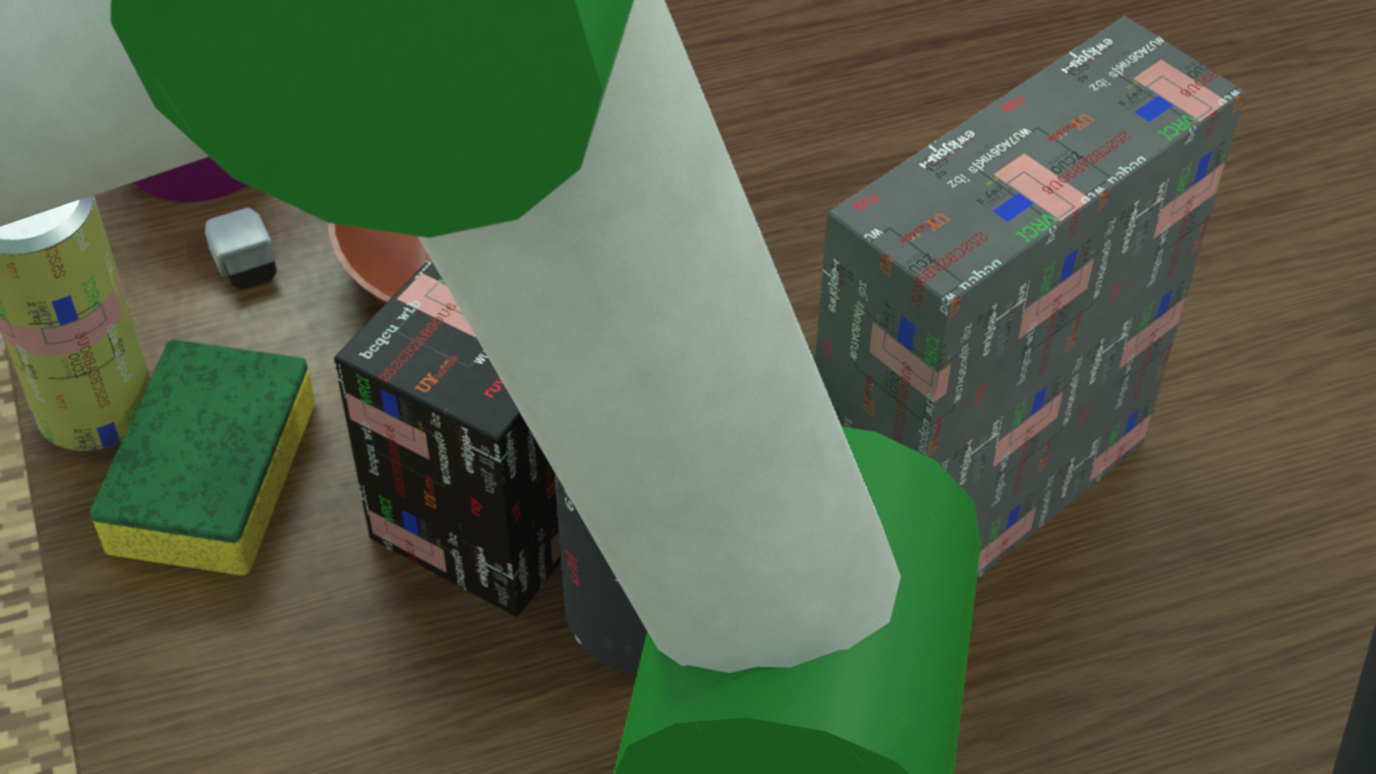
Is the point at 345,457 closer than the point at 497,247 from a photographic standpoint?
No

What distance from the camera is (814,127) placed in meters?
1.027

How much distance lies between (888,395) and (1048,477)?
5.40 inches

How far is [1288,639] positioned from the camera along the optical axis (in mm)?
829

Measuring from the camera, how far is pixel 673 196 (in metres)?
0.435

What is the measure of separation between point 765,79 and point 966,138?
0.346 m

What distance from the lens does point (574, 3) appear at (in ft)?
1.162

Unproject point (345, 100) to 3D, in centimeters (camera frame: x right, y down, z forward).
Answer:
(-6.5, -5.5, 38.3)

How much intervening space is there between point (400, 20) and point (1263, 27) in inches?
31.92

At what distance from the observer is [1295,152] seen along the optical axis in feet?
3.335

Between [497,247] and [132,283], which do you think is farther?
[132,283]

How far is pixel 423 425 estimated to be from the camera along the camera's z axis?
2.511 ft

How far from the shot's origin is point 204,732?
2.620 feet

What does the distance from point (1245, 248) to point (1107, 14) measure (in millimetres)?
181

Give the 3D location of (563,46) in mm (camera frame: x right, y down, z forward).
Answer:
(-22, -62, 362)

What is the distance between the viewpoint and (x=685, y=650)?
54.3cm
